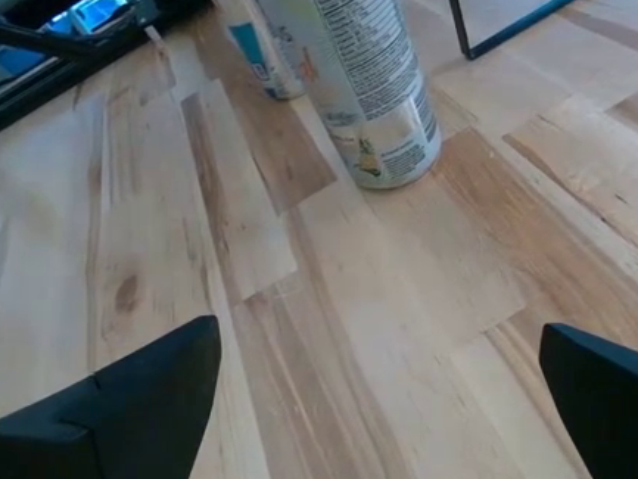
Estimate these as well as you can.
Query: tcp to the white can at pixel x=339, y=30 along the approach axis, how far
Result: 12.4 centimetres
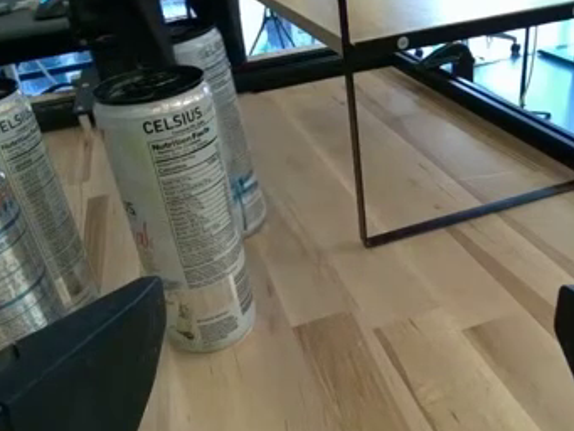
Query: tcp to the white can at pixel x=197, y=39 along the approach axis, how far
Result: 25.2 centimetres
